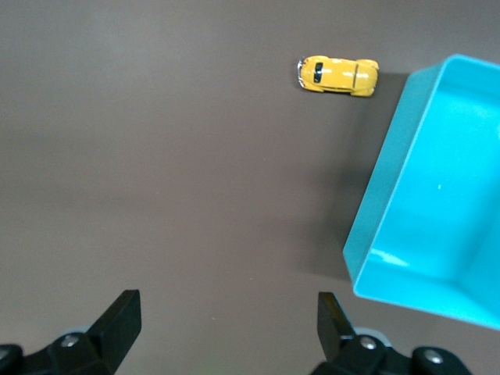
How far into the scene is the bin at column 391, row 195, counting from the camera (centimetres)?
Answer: 36.2
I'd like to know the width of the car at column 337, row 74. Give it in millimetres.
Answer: 45
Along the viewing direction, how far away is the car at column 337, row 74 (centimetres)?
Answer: 41.1
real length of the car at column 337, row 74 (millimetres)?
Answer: 110
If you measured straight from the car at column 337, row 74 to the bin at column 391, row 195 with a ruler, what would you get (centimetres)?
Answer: 17.9
